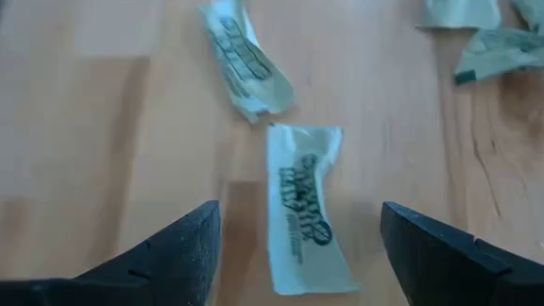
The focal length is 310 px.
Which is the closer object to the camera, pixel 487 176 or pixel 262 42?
pixel 487 176

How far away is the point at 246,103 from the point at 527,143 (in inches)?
4.24

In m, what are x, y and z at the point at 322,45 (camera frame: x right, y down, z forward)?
(0.022, -0.047, 0.135)

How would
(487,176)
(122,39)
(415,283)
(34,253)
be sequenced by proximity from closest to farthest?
(415,283)
(487,176)
(34,253)
(122,39)

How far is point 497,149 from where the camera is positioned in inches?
4.40

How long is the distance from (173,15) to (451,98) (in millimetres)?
133

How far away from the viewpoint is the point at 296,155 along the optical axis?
12.2 cm

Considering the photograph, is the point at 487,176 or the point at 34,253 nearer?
the point at 487,176

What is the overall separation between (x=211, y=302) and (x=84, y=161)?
86 millimetres

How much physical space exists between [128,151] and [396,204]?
0.113 meters

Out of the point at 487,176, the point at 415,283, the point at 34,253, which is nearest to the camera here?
the point at 415,283

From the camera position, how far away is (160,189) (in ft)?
0.426

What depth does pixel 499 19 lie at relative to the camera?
118mm

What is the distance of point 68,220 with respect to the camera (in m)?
0.133

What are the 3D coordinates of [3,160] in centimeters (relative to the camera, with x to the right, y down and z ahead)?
(-12.9, 0.3, 14.7)

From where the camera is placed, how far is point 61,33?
0.163 metres

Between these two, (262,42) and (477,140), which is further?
(262,42)

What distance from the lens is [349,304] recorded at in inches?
4.19

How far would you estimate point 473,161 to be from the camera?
0.112m

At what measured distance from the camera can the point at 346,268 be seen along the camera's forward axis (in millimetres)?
109

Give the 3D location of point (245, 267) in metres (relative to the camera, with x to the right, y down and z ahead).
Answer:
(-0.010, 0.044, 0.116)

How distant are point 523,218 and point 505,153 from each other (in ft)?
0.078

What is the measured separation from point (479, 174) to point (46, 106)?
0.638 ft
